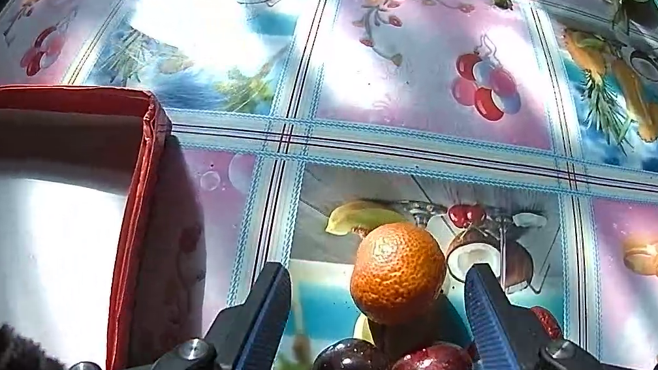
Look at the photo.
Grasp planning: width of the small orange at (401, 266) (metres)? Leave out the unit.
0.029
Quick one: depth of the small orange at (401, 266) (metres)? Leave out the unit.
0.124
